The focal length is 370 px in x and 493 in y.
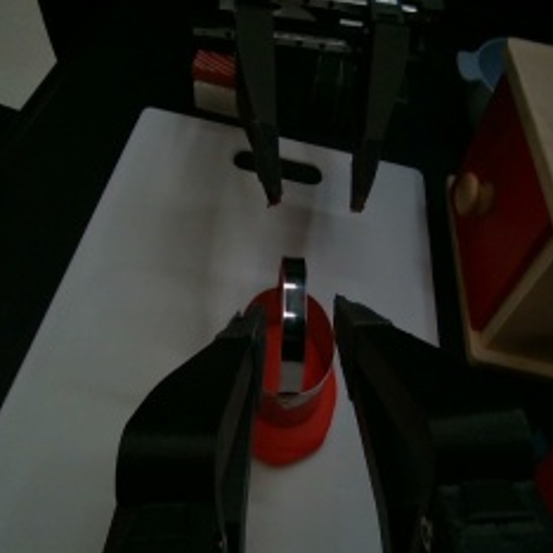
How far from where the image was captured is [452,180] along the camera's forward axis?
1.123 feet

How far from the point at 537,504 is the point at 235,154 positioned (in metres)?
0.309

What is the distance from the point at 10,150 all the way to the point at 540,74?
1.377ft

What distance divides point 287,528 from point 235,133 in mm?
262

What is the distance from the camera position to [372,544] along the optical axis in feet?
0.644

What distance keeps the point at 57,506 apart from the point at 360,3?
0.839ft

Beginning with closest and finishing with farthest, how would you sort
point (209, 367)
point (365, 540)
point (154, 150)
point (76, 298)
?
point (209, 367) < point (365, 540) < point (76, 298) < point (154, 150)

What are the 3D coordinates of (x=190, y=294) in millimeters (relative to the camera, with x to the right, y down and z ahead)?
(-61, 9, 264)

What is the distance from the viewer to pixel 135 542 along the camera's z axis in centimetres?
6.7

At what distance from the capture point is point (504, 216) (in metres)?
0.253

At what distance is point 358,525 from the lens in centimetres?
20.1

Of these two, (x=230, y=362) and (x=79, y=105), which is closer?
(x=230, y=362)

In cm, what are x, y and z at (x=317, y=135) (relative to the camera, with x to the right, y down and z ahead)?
(4.1, -10.4, 36.5)

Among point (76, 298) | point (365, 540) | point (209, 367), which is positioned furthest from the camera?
point (76, 298)

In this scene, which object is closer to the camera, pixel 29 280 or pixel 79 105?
pixel 29 280

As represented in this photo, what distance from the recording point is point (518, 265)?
0.234m

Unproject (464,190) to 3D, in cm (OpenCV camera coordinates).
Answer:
(14.3, -4.9, 27.9)

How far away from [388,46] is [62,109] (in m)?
0.310

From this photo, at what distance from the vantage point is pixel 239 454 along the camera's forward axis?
10.8 centimetres

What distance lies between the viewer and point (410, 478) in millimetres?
104

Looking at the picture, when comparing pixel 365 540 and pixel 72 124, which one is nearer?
pixel 365 540

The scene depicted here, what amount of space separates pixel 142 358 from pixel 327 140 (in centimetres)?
23.2

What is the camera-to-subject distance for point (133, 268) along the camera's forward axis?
27.1 centimetres
